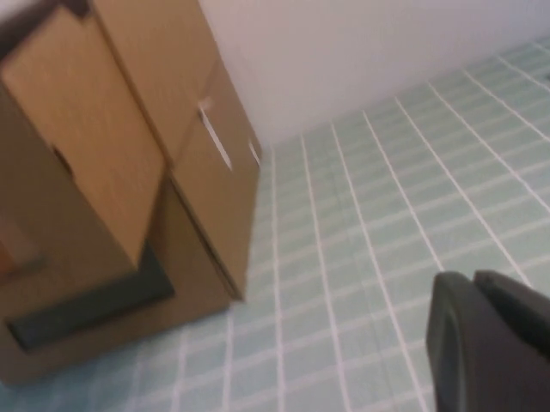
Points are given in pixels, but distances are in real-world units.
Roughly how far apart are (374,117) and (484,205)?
1.060 feet

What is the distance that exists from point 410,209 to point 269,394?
0.233m

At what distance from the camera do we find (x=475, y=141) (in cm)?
57.2

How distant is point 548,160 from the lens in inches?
19.21

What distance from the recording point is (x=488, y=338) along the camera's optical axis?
8.2 cm

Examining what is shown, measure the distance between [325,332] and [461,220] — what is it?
16.3cm

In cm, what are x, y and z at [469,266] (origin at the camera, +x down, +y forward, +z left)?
(3.9, 41.5, -16.1)

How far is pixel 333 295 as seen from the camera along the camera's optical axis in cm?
45.7

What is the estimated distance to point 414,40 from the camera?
0.763 m

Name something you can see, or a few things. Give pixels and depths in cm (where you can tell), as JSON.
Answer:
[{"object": "cardboard boxes", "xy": [130, 172]}, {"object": "pale wall", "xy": [387, 51], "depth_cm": 77.0}]

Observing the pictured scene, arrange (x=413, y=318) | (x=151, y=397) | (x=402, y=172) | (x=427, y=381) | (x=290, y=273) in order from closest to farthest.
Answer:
(x=427, y=381), (x=413, y=318), (x=151, y=397), (x=290, y=273), (x=402, y=172)

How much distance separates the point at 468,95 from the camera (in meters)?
0.688

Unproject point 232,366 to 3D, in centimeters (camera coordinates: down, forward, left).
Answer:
(12.6, 43.9, 2.9)

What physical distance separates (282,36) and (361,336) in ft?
1.656

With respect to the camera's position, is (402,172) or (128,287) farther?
(402,172)

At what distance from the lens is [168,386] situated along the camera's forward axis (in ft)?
1.494

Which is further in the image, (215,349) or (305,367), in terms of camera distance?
(215,349)

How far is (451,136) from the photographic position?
60.6 cm
